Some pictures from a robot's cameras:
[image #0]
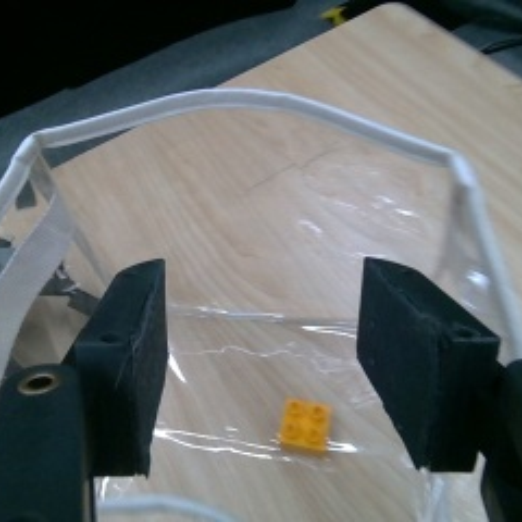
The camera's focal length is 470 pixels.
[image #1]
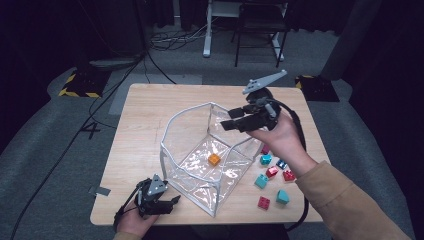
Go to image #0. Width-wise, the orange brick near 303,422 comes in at 3.2 centimetres.
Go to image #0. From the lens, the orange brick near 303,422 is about 32.2 centimetres away.
